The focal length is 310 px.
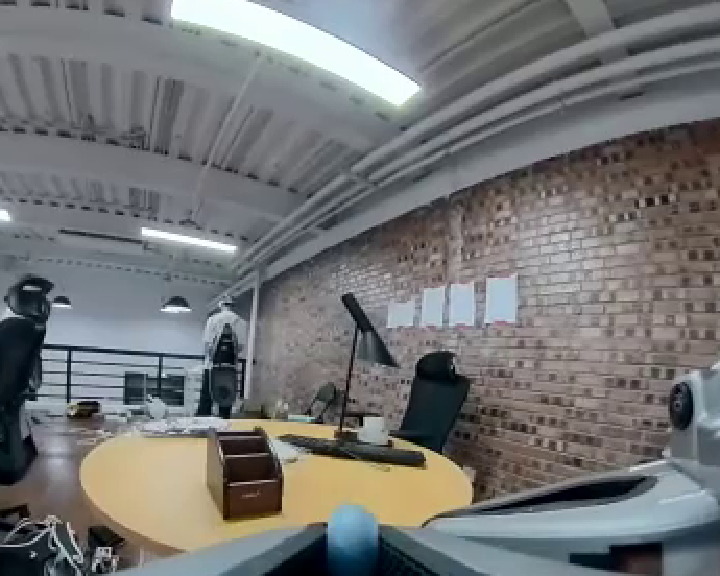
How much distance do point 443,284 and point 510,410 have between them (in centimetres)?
104.2

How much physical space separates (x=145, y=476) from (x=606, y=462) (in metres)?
1.895

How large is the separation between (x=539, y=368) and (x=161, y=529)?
1.878 metres

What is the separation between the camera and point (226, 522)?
0.368 meters

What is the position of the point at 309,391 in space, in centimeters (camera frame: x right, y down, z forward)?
(-60.1, 121.3, 356.6)

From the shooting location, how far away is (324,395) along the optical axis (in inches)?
120.10

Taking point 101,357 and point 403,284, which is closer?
point 403,284

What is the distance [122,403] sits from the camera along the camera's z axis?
3.653 meters

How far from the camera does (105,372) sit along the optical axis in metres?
3.683

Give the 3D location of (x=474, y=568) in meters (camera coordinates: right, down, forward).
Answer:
(0.031, 0.069, 0.057)

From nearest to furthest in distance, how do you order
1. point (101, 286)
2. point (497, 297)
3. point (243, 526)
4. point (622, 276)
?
1. point (243, 526)
2. point (622, 276)
3. point (497, 297)
4. point (101, 286)

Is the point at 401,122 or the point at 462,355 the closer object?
the point at 462,355

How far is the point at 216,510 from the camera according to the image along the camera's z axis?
40.4 centimetres

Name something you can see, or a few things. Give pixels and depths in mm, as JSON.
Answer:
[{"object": "utility knife", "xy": [349, 547], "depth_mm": 80}]

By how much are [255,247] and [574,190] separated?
3.966 meters

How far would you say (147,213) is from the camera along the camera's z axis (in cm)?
421.4

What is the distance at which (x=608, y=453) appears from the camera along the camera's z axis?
1.196 metres

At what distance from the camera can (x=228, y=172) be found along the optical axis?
3422 mm
